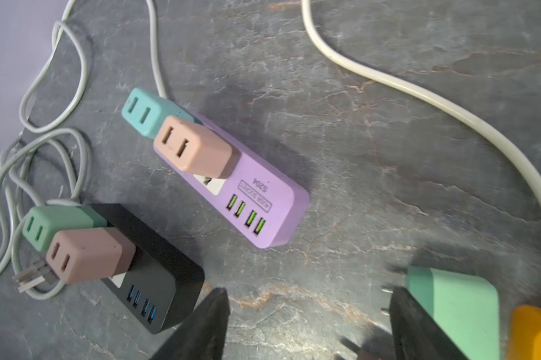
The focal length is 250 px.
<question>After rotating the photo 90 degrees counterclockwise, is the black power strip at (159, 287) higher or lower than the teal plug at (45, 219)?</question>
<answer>higher</answer>
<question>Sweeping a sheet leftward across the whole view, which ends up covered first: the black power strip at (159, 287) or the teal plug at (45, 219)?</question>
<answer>the black power strip</answer>
